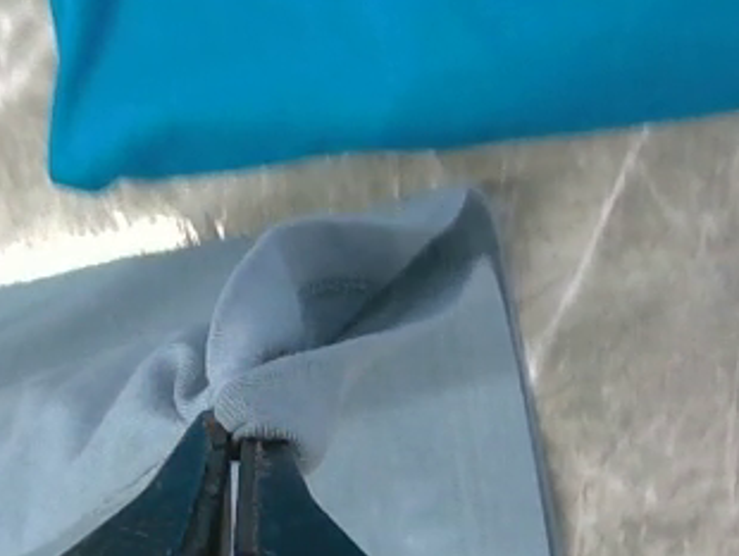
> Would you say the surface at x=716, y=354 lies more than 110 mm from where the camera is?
Yes
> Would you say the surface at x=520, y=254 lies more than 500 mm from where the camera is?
No
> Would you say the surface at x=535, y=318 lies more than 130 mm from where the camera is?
Yes
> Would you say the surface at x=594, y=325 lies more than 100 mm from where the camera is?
Yes
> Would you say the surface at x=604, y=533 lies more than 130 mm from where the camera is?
Yes
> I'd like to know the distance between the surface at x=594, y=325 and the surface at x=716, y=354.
approx 3.3 cm
